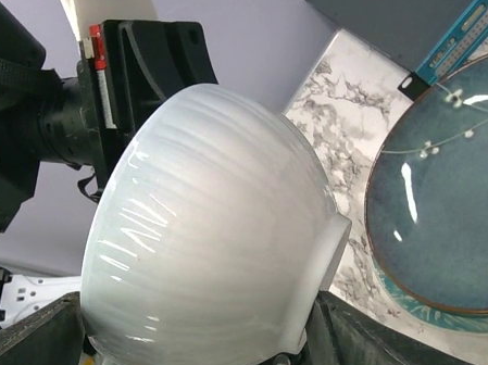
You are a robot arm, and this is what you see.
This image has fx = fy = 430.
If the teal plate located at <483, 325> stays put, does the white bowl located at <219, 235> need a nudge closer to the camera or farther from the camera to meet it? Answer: Farther.
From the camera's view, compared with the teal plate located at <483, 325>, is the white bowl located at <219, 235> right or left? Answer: Left.
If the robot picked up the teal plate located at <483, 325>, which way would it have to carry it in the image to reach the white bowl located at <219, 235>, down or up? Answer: Up.
